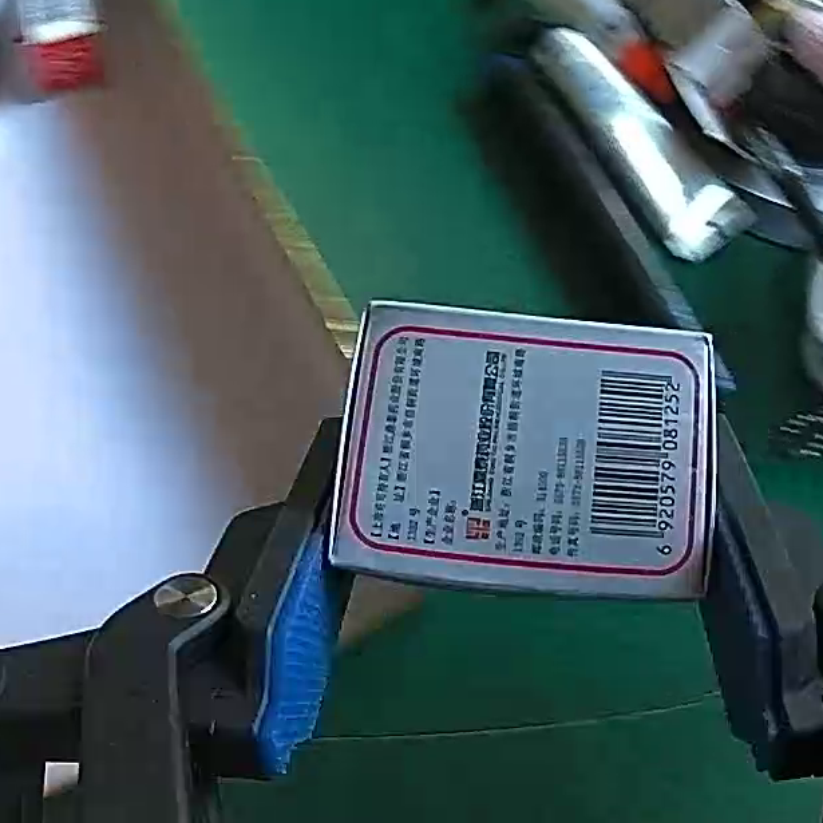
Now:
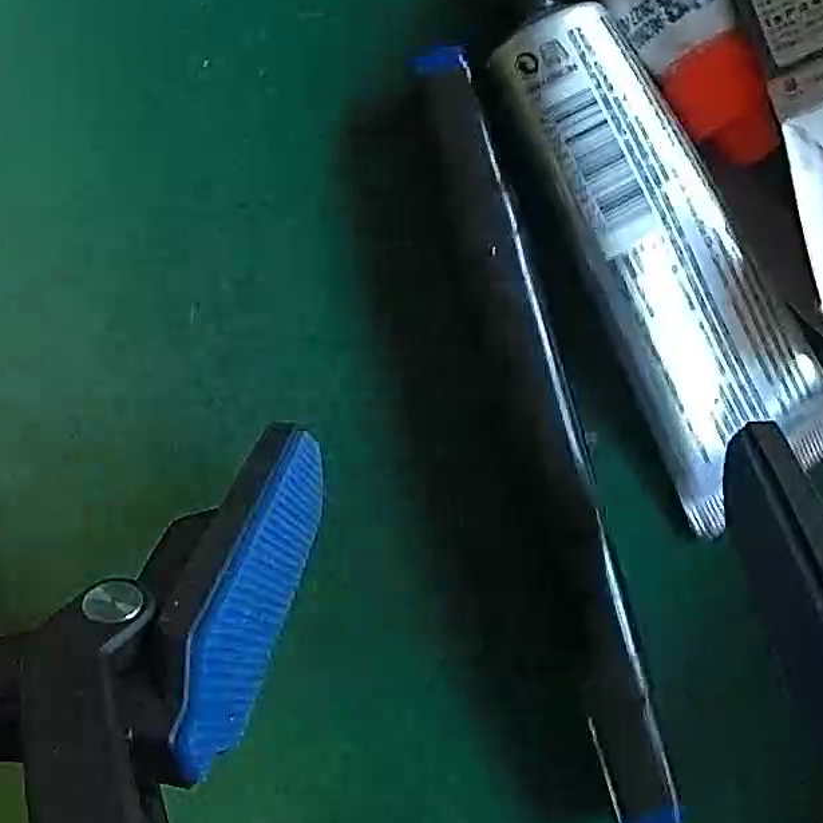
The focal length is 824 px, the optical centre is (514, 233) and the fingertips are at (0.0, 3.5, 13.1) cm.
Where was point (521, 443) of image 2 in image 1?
[585, 221]
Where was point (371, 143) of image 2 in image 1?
[470, 111]
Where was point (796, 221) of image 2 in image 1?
[690, 115]
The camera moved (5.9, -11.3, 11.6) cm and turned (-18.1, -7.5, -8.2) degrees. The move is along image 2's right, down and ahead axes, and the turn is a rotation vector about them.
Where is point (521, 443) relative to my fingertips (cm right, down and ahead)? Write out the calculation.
In image 1: (585, 221)
Lens distortion: small
Without the rotation = (585, 221) rotated by (18.1, 7.5, 8.2) degrees = (724, -33)
Disparity in y = -33 - 443 = -476 px
Pixels from centre = -33 - 233 = -266 px
Depth = (focal length × move down - pixels from centre × move ahead) / disparity = (824 × (-11.3) - (-266) × 11.6) / (-476) = (-9311.2 - (-3085.6)) / (-476) = -6225.6 / (-476) = 13.1 cm
Right of the camera = (x - centre x) × depth / focal length = (521 - 514) × 13.1 / 824 = 0.1 cm
Down from the camera = (y - centre y) × depth / focal length = (443 - 233) × 13.1 / 824 = 3.3 cm
From the fingertips = (right, down, depth) - fingertips = (0.1, 3.3, 13.1) - (0.0, 3.5, 13.1) = (0.1, -0.2, 0.0) cm
Between the fingers? yes
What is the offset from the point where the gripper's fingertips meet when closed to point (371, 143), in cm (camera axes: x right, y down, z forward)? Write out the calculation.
In image 1: (470, 111)
Lens distortion: small
Without the rotation = (470, 111) rotated by (18.1, 7.5, 8.2) degrees = (620, -176)
Disparity in y = -176 - 143 = -319 px
Pixels from centre = -176 - 233 = -409 px
Depth = (focal length × move down - pixels from centre × move ahead) / disparity = (824 × (-11.3) - (-409) × 11.6) / (-319) = (-9311.2 - (-4744.4)) / (-319) = -4566.8 / (-319) = 14.3 cm
Right of the camera = (x - centre x) × depth / focal length = (371 - 514) × 14.3 / 824 = -2.5 cm
Down from the camera = (y - centre y) × depth / focal length = (143 - 233) × 14.3 / 824 = -1.6 cm
From the fingertips = (right, down, depth) - fingertips = (-2.5, -1.6, 14.3) - (0.0, 3.5, 13.1) = (-2.5, -5.1, 1.2) cm
Between the fingers? no
